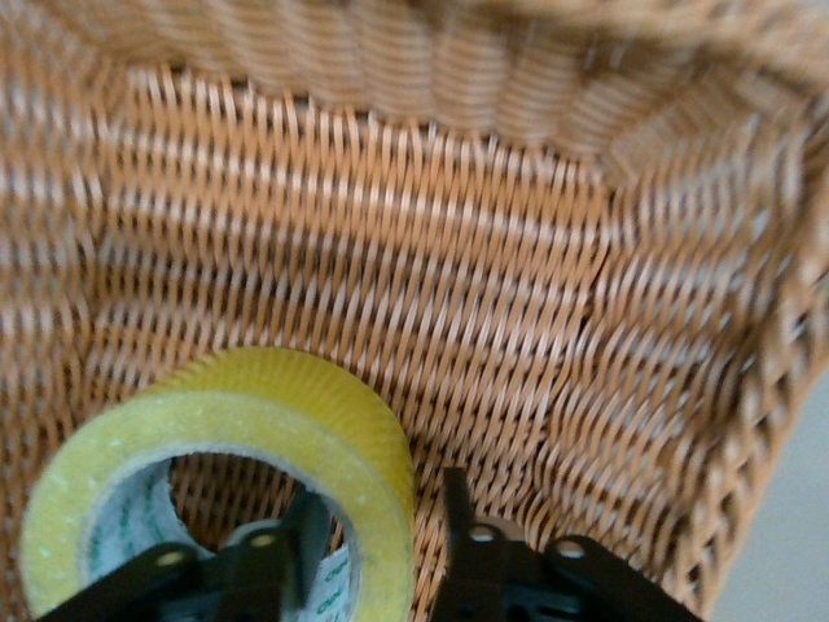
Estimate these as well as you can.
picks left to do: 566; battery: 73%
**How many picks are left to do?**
566 picks

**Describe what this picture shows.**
A black two-fingered gripper is reaching into a brown woven basket that holds a roll of yellow tape.

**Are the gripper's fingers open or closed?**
The gripper's fingers are open, with a gap between them.

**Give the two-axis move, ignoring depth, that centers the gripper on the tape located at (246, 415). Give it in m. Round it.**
0.03 to the left / 0.04 up

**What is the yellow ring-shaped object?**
a roll of tape

